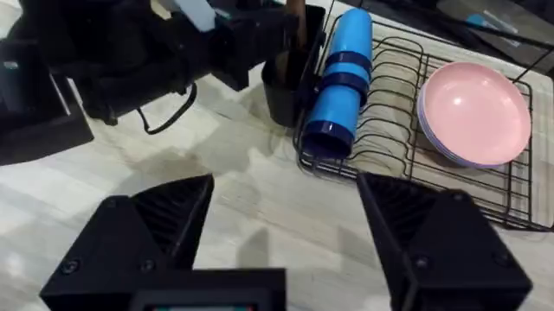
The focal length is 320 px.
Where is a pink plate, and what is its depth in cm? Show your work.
Location: (476, 113)
Endpoints: (429, 77), (519, 154)
Apparent span = sqrt((519 - 429)^2 + (154 - 77)^2) = 118 px
True span ≈ 17.6 cm
Depth = focal length * true span / apparent span = 320 * 17.6 / 118 = 47.7 cm
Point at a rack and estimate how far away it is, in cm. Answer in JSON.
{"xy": [407, 150], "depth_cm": 52.2}
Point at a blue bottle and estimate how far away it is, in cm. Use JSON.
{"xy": [339, 79], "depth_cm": 45.9}
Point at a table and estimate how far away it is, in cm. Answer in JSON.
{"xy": [235, 199], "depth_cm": 48.0}
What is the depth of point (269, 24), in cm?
28.7
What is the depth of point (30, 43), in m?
0.227
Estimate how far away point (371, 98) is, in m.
0.554
